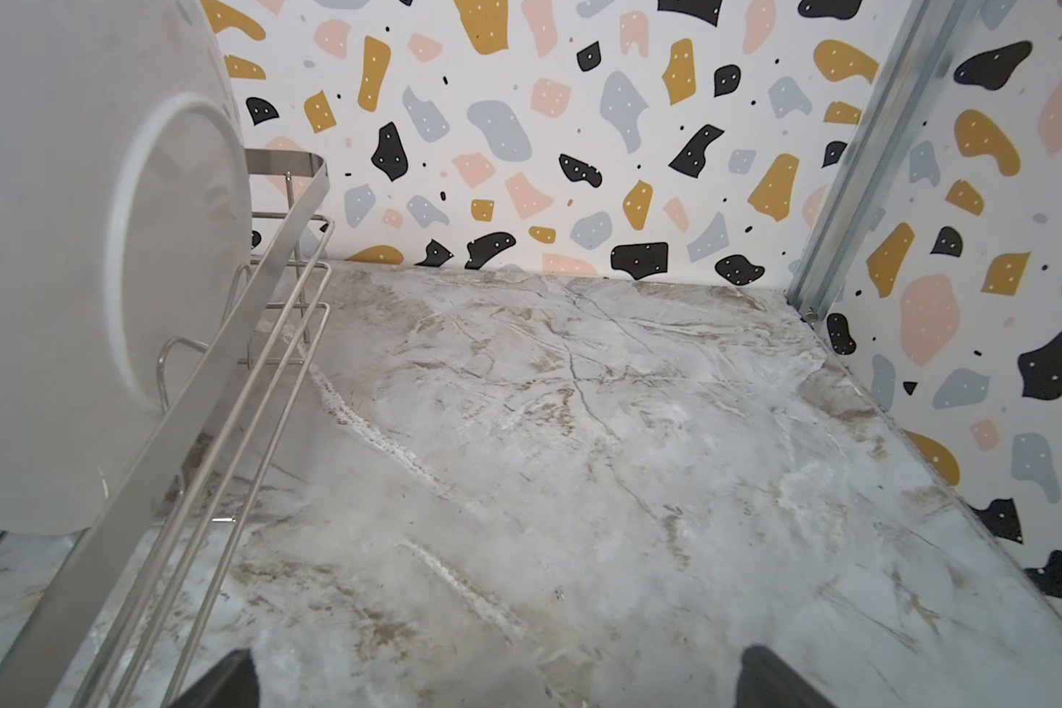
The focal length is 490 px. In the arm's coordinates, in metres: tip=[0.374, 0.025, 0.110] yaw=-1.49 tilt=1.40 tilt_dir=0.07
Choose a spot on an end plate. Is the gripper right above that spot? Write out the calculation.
End plate: pixel (2, 264)
Where the gripper would land: below the image
Error right in the image ~ -0.121 m
Error up in the image ~ 0.067 m
Image right, in the arm's axes = (cos(yaw), sin(yaw)) = (cos(-1.49), sin(-1.49)) = (0.081, -0.997)
Image up, in the arm's axes = (-sin(yaw), cos(yaw)) = (0.997, 0.081)
Move = error right * image right + error up * image up = -0.121 * (0.081, -0.997) + 0.067 * (0.997, 0.081) = (0.057, 0.126) m
Target = tip + move = (0.374, 0.025) + (0.057, 0.126) = (0.431, 0.151) m
Distance to move = sqrt(0.057**2 + 0.126**2) = 0.138 m
Lined up (within 0.02 m)? 0.138 >= 0.02, so no
